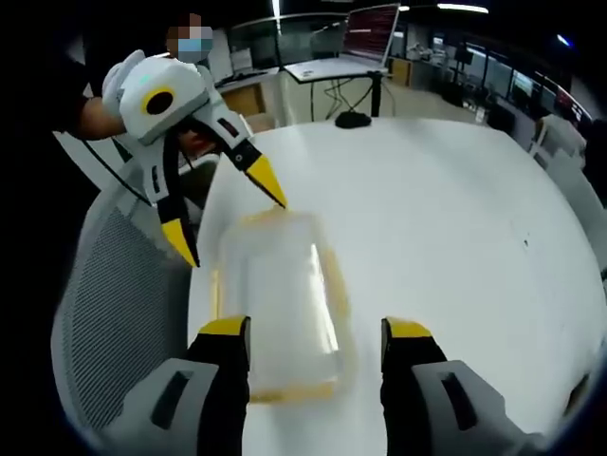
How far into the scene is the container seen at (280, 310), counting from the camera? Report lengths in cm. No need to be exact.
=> about 22 centimeters
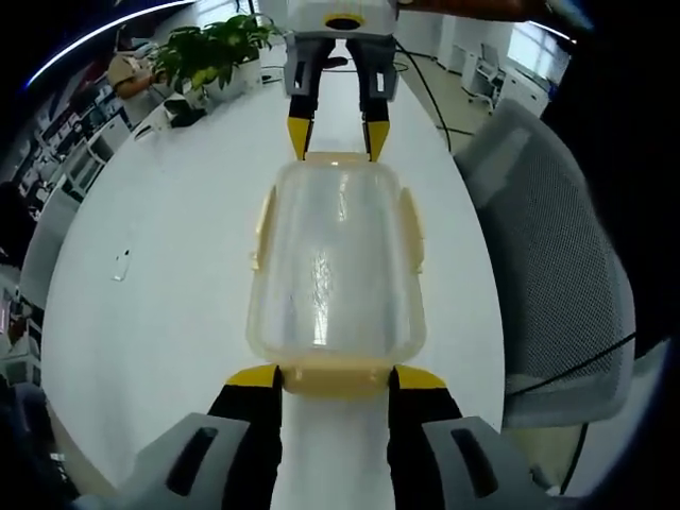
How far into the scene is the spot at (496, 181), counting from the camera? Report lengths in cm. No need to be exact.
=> about 28 centimeters
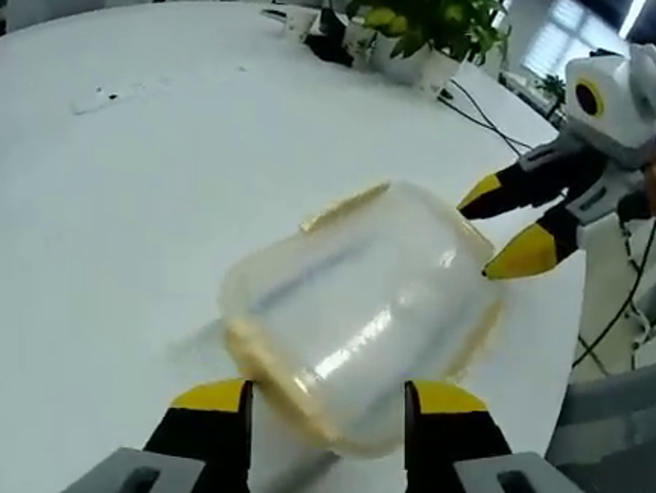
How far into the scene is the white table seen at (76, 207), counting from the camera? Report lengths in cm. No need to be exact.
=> about 20 centimeters
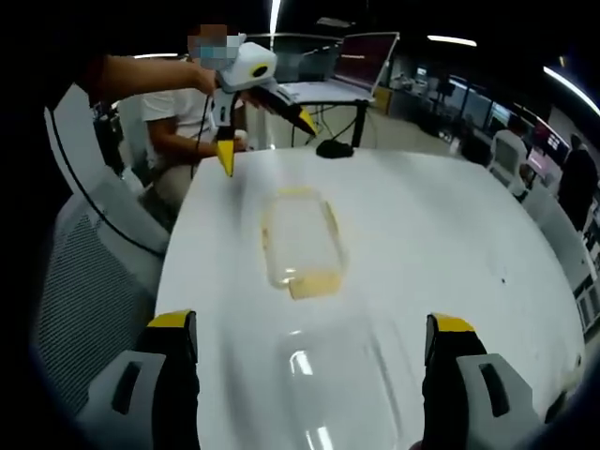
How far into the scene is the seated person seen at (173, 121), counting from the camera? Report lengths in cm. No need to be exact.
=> about 52 centimeters
